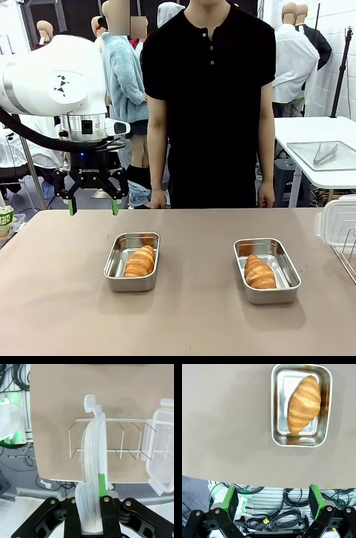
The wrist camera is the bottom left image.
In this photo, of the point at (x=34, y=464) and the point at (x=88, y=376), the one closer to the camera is the point at (x=88, y=376).
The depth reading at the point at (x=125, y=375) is 0.300 meters.
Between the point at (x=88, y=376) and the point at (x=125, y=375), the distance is 0.097 meters.
